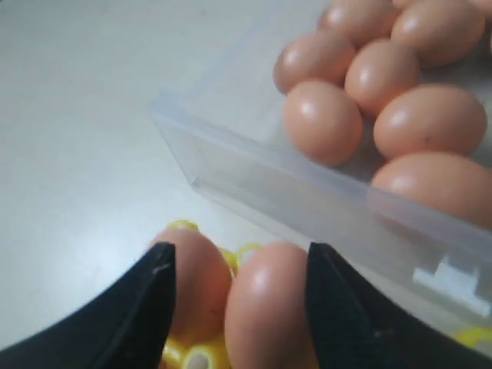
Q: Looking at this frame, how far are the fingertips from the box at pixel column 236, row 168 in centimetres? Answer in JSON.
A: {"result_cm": 10.0}
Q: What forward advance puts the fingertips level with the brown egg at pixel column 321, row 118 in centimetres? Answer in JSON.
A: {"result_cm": 10.7}
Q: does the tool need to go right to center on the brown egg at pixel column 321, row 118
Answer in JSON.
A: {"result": true}
